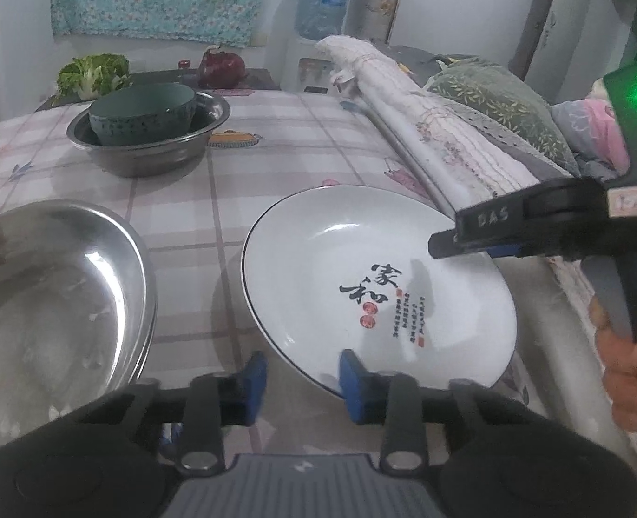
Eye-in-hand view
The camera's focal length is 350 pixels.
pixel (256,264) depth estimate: 8 in
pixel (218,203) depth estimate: 11 in
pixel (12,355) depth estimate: 6 in
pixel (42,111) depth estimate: 15 in
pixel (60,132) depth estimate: 14 in
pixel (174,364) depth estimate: 7 in
